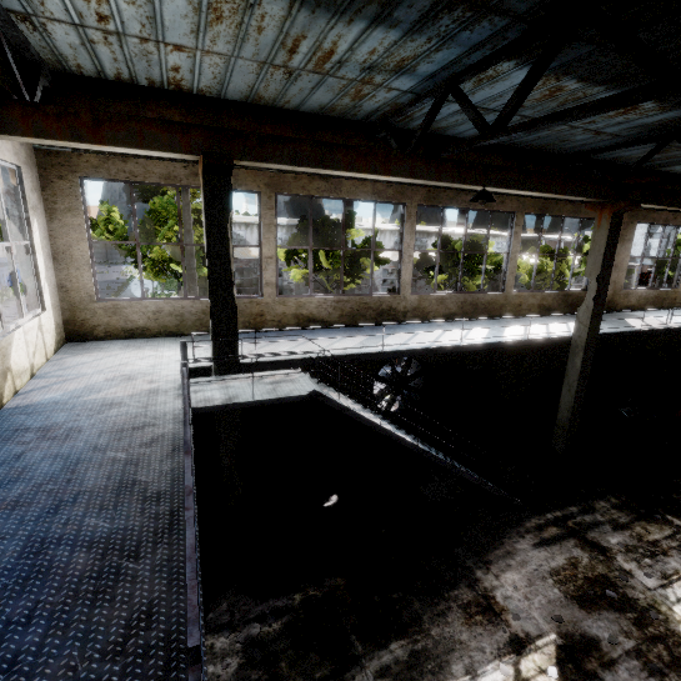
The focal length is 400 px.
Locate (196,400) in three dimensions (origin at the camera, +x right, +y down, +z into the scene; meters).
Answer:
(-2.26, 0.96, 6.44)

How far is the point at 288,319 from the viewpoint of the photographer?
11030mm

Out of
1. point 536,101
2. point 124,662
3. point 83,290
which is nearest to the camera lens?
point 124,662

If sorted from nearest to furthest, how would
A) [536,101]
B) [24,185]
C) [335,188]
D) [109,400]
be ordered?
[109,400], [24,185], [536,101], [335,188]

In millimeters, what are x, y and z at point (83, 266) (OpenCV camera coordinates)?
(-5623, -1610, 9115)

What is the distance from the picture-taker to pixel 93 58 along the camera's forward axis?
749cm

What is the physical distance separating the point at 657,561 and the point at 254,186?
1264 cm

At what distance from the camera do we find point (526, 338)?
11.1 metres

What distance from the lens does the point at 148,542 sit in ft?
11.5

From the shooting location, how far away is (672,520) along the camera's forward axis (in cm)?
972

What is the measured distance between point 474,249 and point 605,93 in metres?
23.0

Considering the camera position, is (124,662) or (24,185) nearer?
(124,662)

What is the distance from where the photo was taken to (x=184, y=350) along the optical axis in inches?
281

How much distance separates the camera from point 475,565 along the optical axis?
8.31 m

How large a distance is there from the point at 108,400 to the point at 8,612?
12.6 ft

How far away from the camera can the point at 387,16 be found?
5.62 m

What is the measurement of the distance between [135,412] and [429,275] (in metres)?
29.5

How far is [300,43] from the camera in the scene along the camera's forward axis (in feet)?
21.3

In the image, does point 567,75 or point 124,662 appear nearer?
point 124,662

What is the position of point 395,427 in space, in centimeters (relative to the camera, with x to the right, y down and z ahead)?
(122, 192, 866)

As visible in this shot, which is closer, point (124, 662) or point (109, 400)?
point (124, 662)

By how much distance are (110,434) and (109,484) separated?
1212mm

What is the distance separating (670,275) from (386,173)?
50.9 metres
